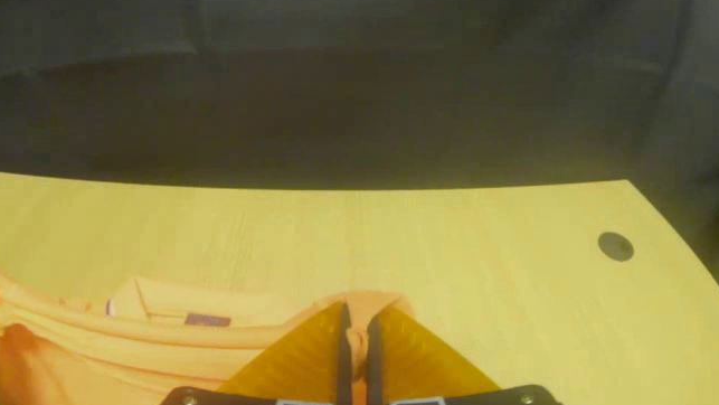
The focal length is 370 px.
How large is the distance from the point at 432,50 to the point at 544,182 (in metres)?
0.274

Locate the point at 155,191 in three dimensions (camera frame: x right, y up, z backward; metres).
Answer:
(-0.250, 0.007, -0.391)

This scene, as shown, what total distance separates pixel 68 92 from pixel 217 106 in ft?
0.756

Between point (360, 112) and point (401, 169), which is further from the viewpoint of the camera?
point (401, 169)

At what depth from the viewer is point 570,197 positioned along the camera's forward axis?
43.2 cm

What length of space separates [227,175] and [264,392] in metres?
0.384

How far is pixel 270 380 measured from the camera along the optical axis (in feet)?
0.299

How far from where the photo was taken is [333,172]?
437mm

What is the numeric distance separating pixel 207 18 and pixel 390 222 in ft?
1.055

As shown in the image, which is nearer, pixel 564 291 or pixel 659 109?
pixel 564 291

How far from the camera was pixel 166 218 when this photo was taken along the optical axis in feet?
1.179

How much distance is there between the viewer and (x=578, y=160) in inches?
17.79

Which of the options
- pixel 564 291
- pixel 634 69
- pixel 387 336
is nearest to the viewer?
pixel 387 336

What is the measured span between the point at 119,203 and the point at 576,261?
534mm

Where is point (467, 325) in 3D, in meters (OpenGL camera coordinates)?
(0.093, -0.123, -0.286)

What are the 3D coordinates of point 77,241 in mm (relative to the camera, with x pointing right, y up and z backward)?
(-312, -64, -307)

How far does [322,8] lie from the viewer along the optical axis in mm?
313

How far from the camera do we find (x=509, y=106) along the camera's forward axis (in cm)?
39.6

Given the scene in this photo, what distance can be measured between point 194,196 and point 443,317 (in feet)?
1.016

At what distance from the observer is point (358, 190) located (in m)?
0.455

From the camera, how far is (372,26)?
1.077ft

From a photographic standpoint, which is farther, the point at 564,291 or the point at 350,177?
the point at 350,177

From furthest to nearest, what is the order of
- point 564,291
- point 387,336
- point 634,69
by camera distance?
point 634,69 > point 564,291 > point 387,336
